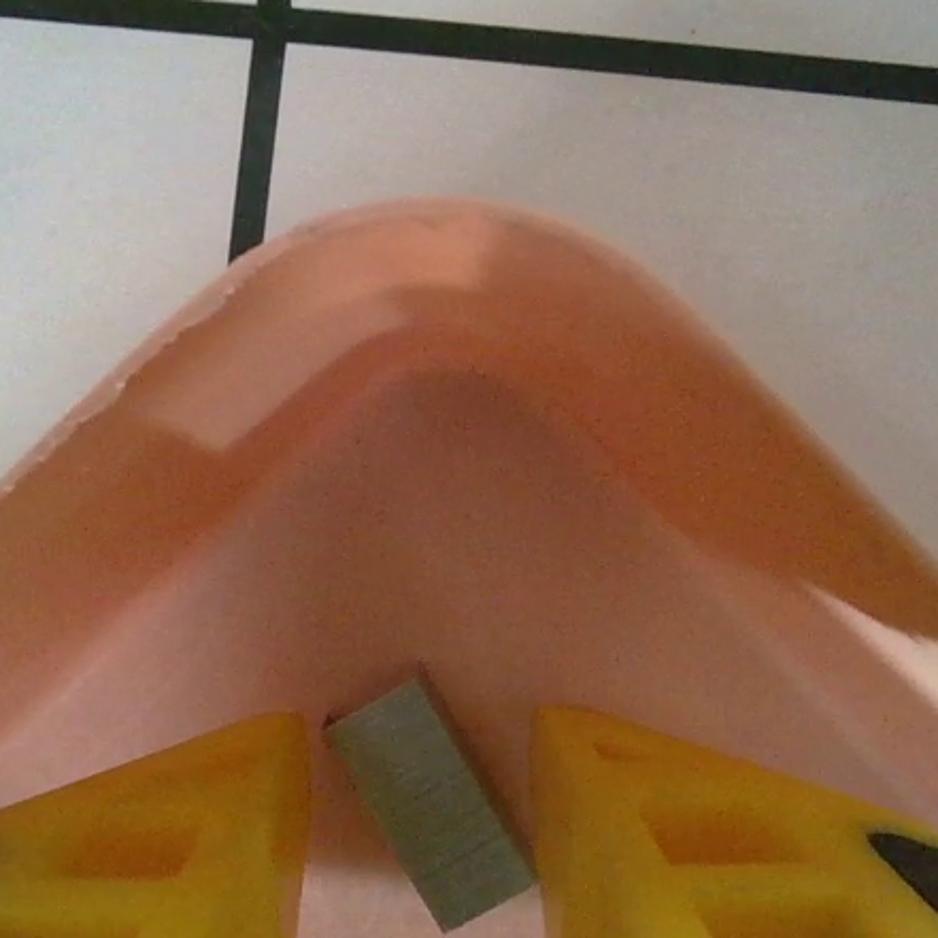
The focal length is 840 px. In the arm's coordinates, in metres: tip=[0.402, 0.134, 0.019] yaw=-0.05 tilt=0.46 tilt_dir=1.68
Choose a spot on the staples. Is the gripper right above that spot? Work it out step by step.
Staples: pixel (430, 828)
Going straight down, the gripper lands at: (417, 743)
Offset right in the image ≈ 0.001 m
Offset up in the image ≈ -0.010 m
Image right, in the arm's axes = (cos(yaw), sin(yaw)) = (cos(-0.05), sin(-0.05)) = (0.999, -0.050)
Image up, in the arm's axes = (-sin(yaw), cos(yaw)) = (0.050, 0.999)
Move = offset right * image right + offset up * image up = 0.001 * (0.999, -0.050) + (-0.010) * (0.050, 0.999) = (0.000, -0.010) m
New position = tip + move = (0.402, 0.134) + (0.000, -0.010) = (0.402, 0.124) m
Length of the move = sqrt(0.000^2 + (-0.010)^2) = 0.010 m
Lined up (within 0.02 m)? 0.010 < 0.02, so yes
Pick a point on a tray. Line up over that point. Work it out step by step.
Tray: pixel (441, 296)
Going straight down, the gripper lands at: (417, 743)
Offset right in the image ≈ 0.003 m
Offset up in the image ≈ 0.050 m
Image right, in the arm's axes = (cos(yaw), sin(yaw)) = (cos(-0.05), sin(-0.05)) = (0.999, -0.050)
Image up, in the arm's axes = (-sin(yaw), cos(yaw)) = (0.050, 0.999)
Move = offset right * image right + offset up * image up = 0.003 * (0.999, -0.050) + 0.050 * (0.050, 0.999) = (0.005, 0.050) m
New position = tip + move = (0.402, 0.134) + (0.005, 0.050) = (0.407, 0.184) m
Length of the move = sqrt(0.005^2 + 0.050^2) = 0.050 m
Lined up before the move (within 0.02 m)? 0.050 >= 0.02, so no
